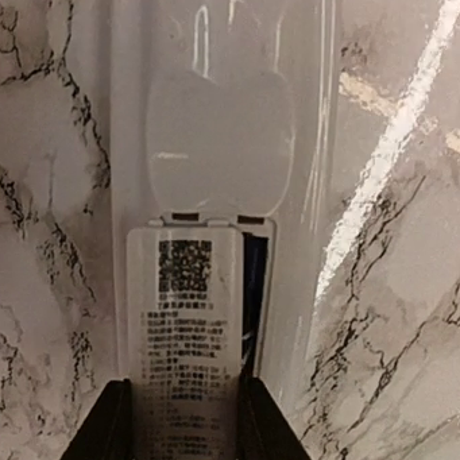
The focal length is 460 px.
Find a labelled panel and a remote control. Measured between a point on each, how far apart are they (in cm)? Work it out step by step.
Labelled panel: at (185, 356), depth ≈ 9.0 cm
Remote control: at (225, 100), depth ≈ 9.2 cm
Offset in the image plane ≈ 5.4 cm
Depth offset = 9.2 − 9.0 = 0.2 cm
Total distance = √(offset in the image plane² + depth offset²) = √(5.4² + 0.2²) = 5.4 cm
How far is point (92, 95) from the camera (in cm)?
11.0
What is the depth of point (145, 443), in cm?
8.7
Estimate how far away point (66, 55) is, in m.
0.108
